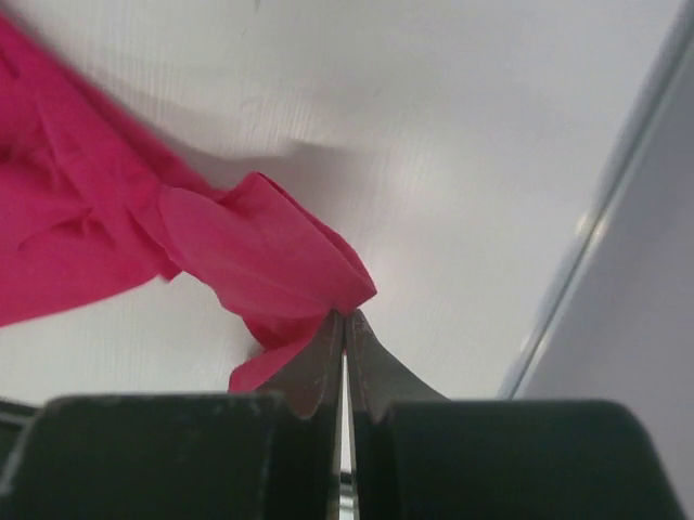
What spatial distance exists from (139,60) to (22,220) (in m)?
0.152

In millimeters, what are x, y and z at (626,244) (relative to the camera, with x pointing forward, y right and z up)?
(366, 242, 19)

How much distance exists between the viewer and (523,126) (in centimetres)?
32.3

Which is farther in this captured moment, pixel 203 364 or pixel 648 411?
pixel 203 364

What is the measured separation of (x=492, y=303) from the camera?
14.95 inches

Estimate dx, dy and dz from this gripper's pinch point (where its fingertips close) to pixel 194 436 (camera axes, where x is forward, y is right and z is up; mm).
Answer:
(-118, -10, 5)

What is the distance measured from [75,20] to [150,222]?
150mm

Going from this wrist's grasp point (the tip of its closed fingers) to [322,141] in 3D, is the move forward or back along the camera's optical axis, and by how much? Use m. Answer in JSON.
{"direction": "forward", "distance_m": 0.179}

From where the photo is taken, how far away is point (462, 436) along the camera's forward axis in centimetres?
3.1

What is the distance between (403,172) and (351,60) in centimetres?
9.2

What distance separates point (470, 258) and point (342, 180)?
0.128m

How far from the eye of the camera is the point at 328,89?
31.4cm

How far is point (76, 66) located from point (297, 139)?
170 mm

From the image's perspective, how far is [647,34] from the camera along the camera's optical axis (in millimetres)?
300

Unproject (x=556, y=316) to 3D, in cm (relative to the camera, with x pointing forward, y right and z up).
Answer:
(38.4, 19.0, -4.6)

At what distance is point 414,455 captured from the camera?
0.030 m

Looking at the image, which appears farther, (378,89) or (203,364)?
(203,364)

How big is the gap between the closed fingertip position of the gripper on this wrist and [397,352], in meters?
0.263

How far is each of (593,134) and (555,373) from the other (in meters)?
0.220

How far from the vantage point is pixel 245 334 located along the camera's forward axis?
39.3 centimetres

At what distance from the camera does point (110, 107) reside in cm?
31.5

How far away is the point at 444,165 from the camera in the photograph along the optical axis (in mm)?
335

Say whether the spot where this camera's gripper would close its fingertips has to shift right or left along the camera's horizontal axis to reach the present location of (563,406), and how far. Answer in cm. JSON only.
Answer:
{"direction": "right", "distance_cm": 1.8}

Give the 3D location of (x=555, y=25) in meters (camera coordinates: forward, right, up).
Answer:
(0.298, 0.148, 0.171)
